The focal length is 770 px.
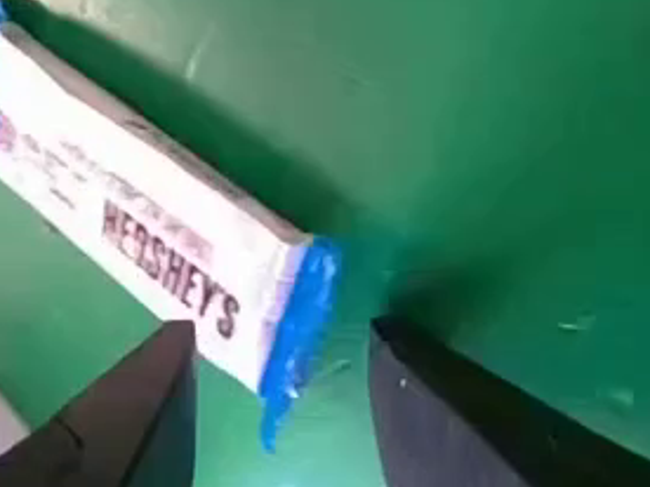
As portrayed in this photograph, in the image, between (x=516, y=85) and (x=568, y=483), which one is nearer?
(x=568, y=483)

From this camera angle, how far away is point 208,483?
0.148 meters

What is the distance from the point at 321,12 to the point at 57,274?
0.287 feet

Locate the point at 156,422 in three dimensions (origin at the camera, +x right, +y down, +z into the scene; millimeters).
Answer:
(-16, 17, 72)

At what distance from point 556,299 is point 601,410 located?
14 millimetres

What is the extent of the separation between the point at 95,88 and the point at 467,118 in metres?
0.064

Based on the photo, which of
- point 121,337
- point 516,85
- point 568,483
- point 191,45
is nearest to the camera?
point 568,483

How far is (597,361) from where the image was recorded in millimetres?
93

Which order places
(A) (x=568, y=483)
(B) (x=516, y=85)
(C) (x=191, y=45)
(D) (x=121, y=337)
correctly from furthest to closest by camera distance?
(D) (x=121, y=337) → (C) (x=191, y=45) → (B) (x=516, y=85) → (A) (x=568, y=483)

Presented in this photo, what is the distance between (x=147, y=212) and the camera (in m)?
0.115

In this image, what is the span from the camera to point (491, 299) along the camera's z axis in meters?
0.098

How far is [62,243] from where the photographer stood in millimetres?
150

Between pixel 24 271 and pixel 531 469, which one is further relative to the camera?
pixel 24 271

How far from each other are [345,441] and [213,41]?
64 mm

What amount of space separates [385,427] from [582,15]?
0.179 feet

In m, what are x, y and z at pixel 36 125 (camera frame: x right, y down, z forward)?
(-0.049, -0.020, 0.125)

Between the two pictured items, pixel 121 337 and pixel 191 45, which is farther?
pixel 121 337

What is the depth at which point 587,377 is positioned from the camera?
9.4 cm

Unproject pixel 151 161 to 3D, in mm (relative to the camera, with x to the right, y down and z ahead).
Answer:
(-26, -12, 111)

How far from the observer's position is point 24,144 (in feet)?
0.424

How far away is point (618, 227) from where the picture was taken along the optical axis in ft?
0.281

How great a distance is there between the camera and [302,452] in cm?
12.9

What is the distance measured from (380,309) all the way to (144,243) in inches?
1.49
